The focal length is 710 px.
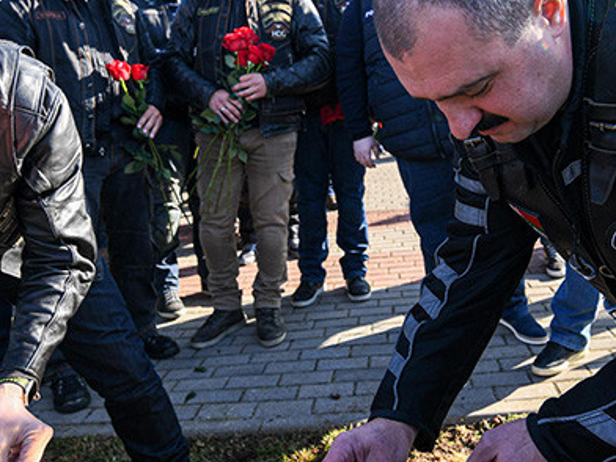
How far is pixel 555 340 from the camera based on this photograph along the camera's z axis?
3.88 meters

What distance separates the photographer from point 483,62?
52.6 inches

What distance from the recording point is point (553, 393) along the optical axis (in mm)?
3538

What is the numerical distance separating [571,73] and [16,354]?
1.76 metres

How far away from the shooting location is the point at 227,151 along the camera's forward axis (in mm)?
4492

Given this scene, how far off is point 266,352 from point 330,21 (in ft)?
8.05

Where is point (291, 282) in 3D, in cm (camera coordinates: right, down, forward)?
(-14, 42, 594)

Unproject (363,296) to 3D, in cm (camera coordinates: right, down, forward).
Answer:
(41, 47, 526)

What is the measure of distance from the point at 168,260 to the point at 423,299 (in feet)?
12.5

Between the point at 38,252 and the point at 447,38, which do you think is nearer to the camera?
the point at 447,38

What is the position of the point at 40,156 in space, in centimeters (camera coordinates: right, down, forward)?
(-89, -25, 234)

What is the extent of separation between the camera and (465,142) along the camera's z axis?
1.75 metres

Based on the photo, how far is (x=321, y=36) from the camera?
15.3 feet

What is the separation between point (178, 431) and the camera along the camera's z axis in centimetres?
283

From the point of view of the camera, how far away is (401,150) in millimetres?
4130

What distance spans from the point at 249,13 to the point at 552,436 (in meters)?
3.67

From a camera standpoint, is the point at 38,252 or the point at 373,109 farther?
the point at 373,109

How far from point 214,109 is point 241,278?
214 cm

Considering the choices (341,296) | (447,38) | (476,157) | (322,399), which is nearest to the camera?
(447,38)

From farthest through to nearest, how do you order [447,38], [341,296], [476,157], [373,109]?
[341,296]
[373,109]
[476,157]
[447,38]

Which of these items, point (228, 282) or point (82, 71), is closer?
point (82, 71)

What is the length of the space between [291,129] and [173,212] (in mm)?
950

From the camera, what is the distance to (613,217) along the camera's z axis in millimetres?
1596
